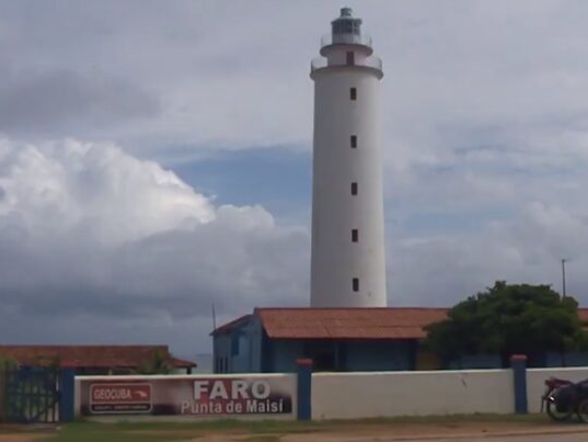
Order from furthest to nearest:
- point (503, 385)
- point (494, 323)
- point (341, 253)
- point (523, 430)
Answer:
1. point (341, 253)
2. point (494, 323)
3. point (503, 385)
4. point (523, 430)

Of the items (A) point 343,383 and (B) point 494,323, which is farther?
(B) point 494,323

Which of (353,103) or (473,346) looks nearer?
(473,346)

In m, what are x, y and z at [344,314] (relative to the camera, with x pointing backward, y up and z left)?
(-43.85, -3.50, -1.89)

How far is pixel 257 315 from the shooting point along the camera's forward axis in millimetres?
43835

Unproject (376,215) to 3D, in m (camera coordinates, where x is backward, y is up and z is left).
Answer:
(-48.74, 0.23, -3.43)

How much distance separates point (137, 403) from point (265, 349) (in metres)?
14.6

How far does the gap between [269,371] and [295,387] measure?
1342 cm

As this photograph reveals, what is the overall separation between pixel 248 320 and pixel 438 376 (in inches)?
661

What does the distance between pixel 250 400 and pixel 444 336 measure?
43.1 ft

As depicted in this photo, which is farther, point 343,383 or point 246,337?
point 246,337

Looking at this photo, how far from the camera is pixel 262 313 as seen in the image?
142ft

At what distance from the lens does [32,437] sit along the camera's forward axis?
25141 millimetres

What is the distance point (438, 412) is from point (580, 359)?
44.5 feet

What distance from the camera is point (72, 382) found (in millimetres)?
28153

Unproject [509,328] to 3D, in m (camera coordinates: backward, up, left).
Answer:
(-39.93, -3.68, -7.39)

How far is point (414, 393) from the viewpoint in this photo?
3005 centimetres

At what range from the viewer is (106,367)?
162 feet

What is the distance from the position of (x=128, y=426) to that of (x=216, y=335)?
2586 centimetres

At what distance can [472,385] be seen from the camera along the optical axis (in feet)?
99.9

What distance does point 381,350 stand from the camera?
141ft

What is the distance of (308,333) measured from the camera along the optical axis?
4156 centimetres

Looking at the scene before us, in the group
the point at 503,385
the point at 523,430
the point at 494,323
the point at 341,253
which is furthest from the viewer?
the point at 341,253
